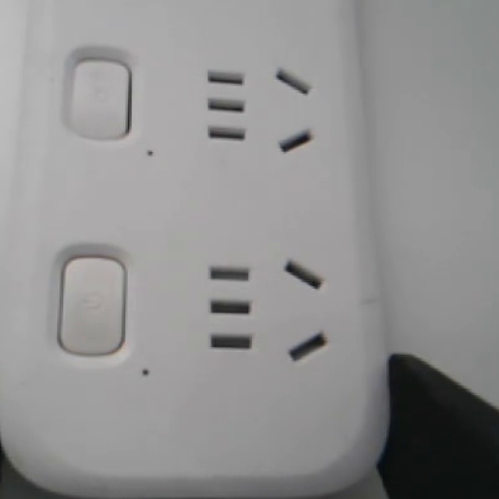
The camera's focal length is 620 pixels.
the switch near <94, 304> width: 1.1 cm
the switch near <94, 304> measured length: 1.7 cm
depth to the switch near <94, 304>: 10.8 cm
